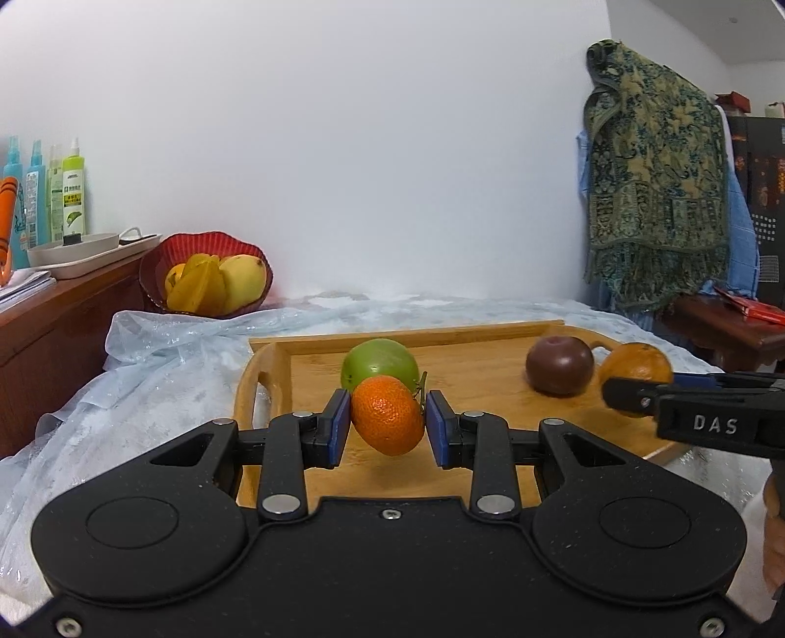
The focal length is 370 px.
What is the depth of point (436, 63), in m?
0.621
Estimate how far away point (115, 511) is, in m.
0.046
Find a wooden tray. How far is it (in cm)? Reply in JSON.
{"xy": [475, 364], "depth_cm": 36.6}
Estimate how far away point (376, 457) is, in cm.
23.2
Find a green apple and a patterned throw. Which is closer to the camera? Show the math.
Green apple: pixel (374, 357), depth ~ 26.0 cm
Patterned throw: pixel (658, 207), depth ~ 68.2 cm
Depths: 26.0 < 68.2
Answer: green apple
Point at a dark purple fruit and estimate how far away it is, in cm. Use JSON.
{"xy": [560, 364], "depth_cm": 29.5}
